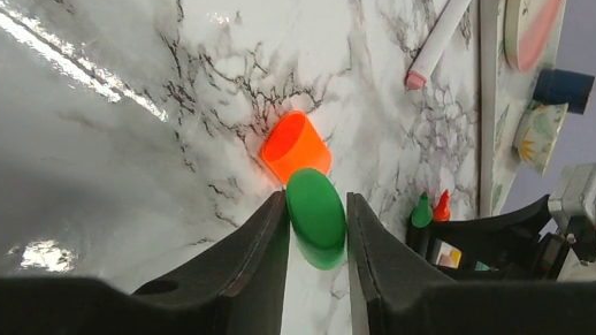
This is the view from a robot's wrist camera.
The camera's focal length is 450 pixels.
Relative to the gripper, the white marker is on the right.
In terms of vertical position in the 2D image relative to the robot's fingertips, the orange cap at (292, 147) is further up.
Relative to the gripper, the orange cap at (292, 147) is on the left.
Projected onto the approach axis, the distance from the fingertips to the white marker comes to 195mm.
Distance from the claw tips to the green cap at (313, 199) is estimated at 10mm.
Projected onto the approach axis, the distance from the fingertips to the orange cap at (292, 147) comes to 37mm.
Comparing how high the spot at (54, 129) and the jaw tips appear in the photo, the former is higher.
